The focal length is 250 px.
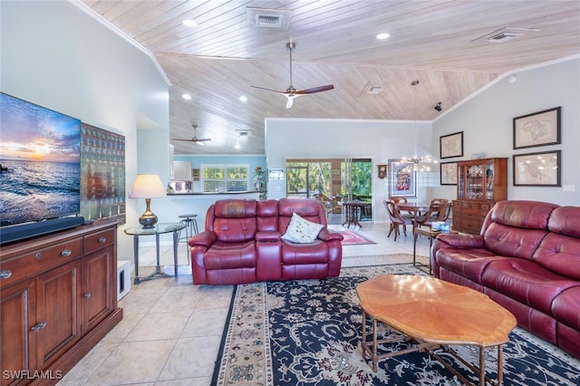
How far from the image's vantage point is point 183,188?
8.05m

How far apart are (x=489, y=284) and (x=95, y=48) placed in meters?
4.77

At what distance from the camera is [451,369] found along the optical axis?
1.63 meters

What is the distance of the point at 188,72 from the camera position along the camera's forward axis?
16.4 feet

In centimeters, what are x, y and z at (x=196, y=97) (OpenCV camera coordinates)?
(-230, -235, 618)

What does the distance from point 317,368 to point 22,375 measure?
172 cm

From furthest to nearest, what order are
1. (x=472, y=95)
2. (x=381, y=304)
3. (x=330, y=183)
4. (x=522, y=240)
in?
1. (x=330, y=183)
2. (x=472, y=95)
3. (x=522, y=240)
4. (x=381, y=304)

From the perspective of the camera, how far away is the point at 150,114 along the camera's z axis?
429cm

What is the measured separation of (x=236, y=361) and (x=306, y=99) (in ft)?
18.8

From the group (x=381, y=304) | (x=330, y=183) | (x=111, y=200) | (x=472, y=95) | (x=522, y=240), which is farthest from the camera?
(x=330, y=183)

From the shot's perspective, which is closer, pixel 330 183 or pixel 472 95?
pixel 472 95

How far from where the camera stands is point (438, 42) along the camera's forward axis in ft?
11.8

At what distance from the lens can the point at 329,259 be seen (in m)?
3.16

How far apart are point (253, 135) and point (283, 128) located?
1.93 metres

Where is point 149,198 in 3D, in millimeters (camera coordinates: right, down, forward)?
(-1907, 80, 3402)

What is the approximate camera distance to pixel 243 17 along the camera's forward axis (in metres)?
2.96

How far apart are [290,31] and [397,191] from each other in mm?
5902

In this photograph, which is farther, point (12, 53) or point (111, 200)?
point (111, 200)

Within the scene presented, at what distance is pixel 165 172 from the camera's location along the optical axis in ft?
16.3

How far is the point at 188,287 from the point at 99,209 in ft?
4.51

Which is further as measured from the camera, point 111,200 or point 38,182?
point 111,200

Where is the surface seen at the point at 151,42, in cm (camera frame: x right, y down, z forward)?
(-202, -221, 368)

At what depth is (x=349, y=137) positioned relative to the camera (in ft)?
24.8
